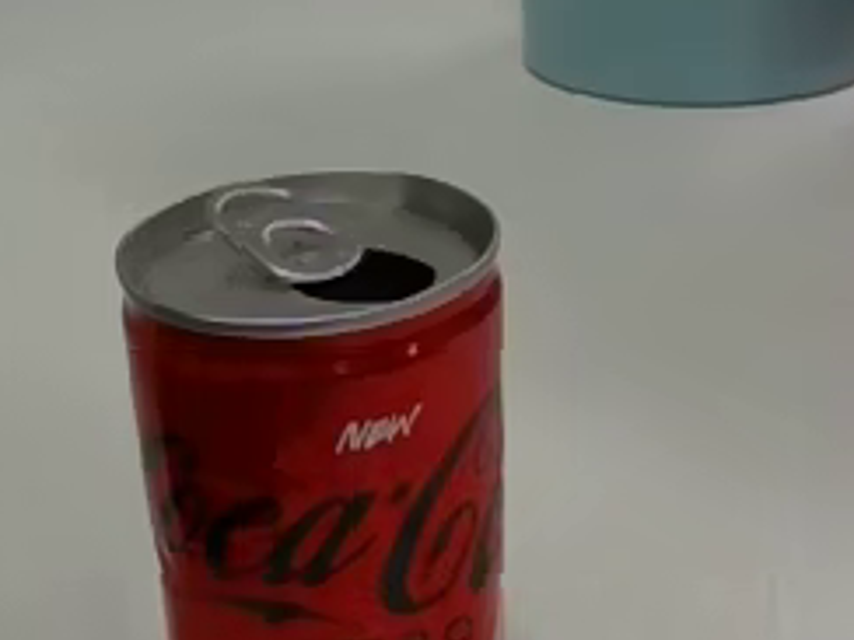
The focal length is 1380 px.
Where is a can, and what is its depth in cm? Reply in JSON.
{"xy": [323, 543], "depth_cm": 18.0}
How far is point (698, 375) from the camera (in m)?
0.35
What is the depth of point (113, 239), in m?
0.46
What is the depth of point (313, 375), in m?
0.17
